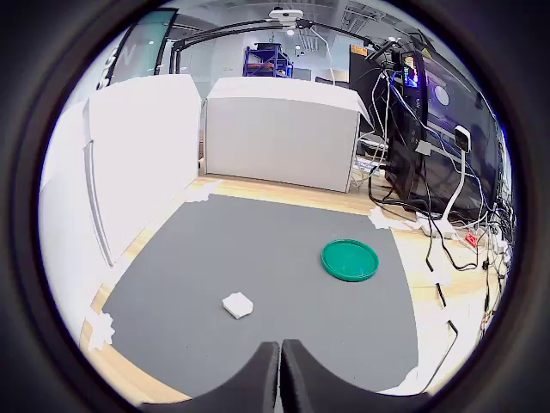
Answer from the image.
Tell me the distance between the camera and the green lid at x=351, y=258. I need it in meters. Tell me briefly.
It's roughly 0.33 meters from the lens.
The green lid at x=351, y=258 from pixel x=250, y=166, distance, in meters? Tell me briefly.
Looks like 0.32 meters.
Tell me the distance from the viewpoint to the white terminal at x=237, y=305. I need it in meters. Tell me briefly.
The depth is 0.24 meters.
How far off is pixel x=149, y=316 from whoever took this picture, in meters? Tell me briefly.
0.21 meters or so.
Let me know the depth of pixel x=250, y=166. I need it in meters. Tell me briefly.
It's 0.54 meters away.
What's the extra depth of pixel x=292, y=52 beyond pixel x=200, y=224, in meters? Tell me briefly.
Around 3.14 meters, I think.
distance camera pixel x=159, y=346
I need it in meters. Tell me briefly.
0.18 meters.
